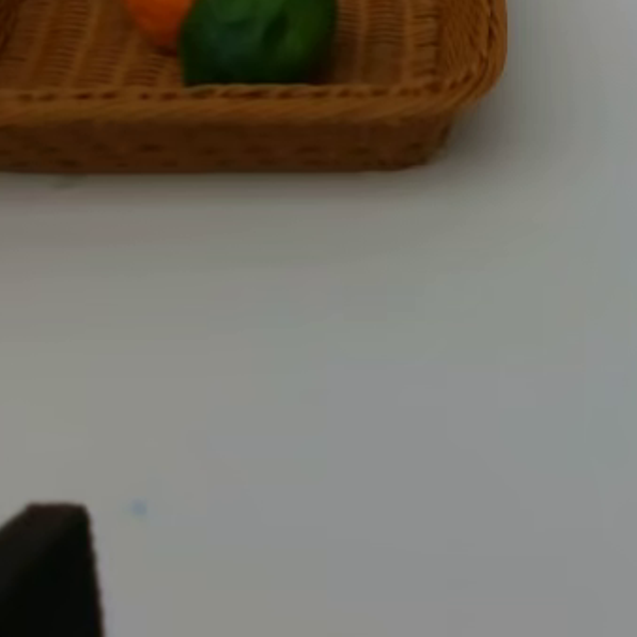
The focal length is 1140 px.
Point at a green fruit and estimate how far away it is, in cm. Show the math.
Position in the image: (262, 21)
Edge pixels: (185, 18), (335, 18)
Apparent size = 335 - 185 = 150 px
Actual size ~ 7.0 cm
Distance = focal length * actual size / apparent size = 1140 * 7.0 / 150 = 53.2 cm
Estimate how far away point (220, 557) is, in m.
0.415
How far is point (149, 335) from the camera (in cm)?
48.7
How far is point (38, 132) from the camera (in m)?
0.517
